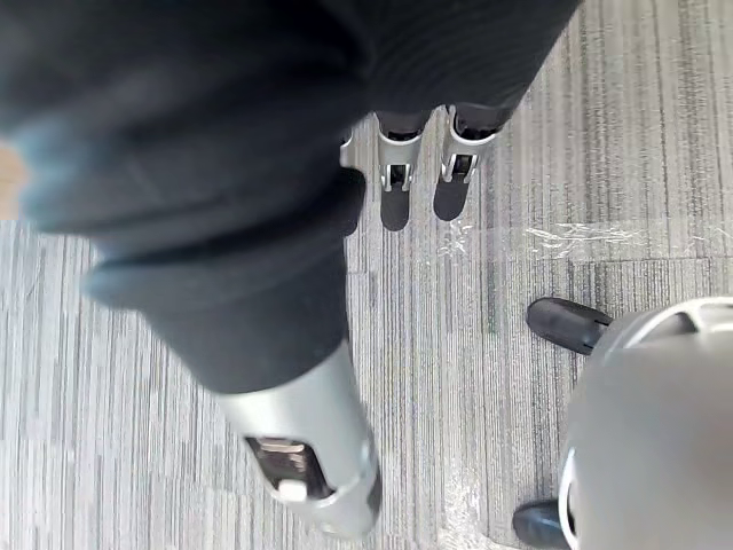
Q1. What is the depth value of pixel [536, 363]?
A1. about 0.546 m

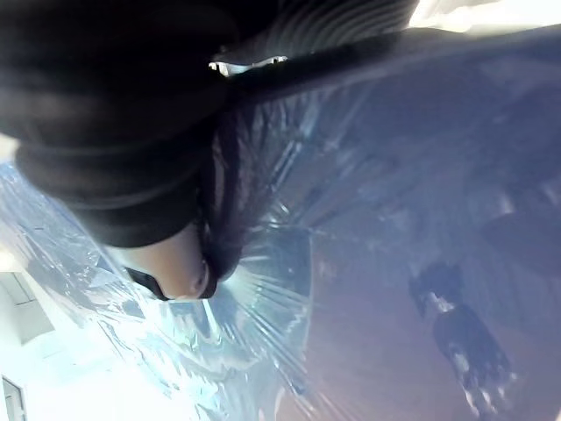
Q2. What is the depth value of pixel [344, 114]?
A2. about 0.064 m

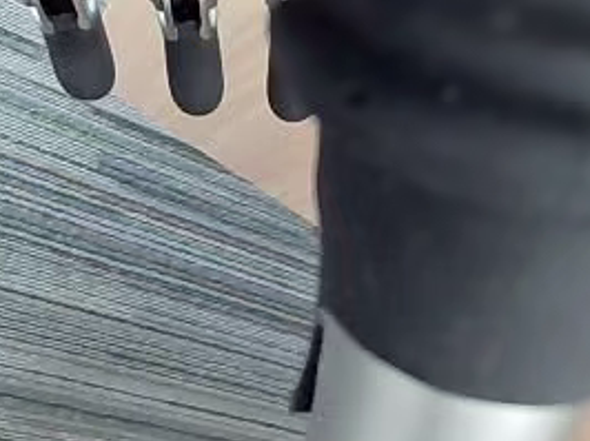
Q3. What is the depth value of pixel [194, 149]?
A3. about 0.701 m

